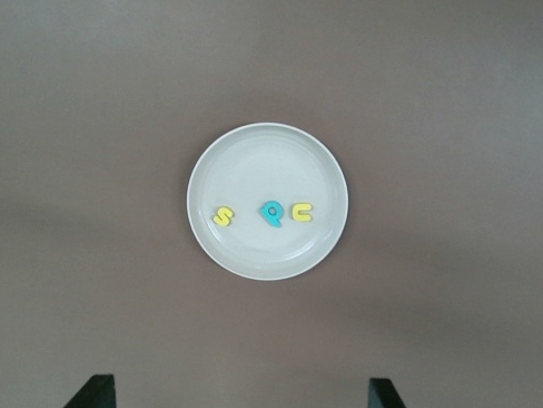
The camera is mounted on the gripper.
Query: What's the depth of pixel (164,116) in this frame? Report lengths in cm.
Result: 53.5
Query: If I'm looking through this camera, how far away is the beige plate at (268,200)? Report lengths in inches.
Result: 21.7
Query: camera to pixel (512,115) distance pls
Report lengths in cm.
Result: 52.6
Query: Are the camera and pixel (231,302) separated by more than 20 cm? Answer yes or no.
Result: yes
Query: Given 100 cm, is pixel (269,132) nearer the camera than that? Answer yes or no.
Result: yes
